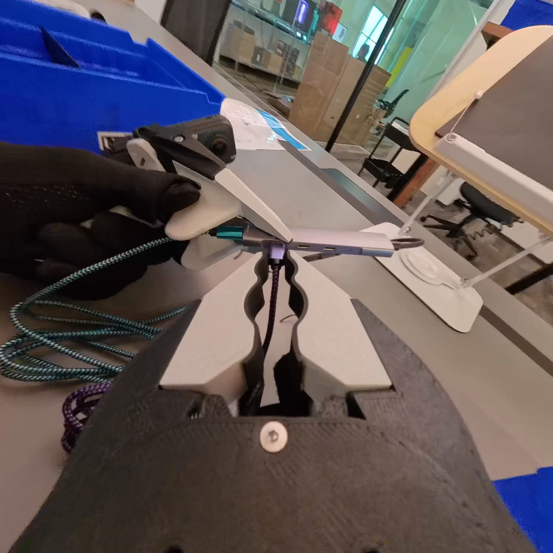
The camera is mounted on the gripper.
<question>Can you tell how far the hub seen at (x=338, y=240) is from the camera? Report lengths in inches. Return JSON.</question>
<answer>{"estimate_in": 6.4}</answer>
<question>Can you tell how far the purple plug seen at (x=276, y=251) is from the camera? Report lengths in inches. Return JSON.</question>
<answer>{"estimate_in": 5.8}</answer>
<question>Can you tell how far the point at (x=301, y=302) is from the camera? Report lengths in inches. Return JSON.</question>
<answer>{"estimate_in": 3.9}</answer>
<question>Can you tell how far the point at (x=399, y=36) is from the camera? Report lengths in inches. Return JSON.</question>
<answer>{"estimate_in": 161.5}</answer>
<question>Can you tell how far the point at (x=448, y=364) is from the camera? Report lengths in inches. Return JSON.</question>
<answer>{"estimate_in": 11.3}</answer>
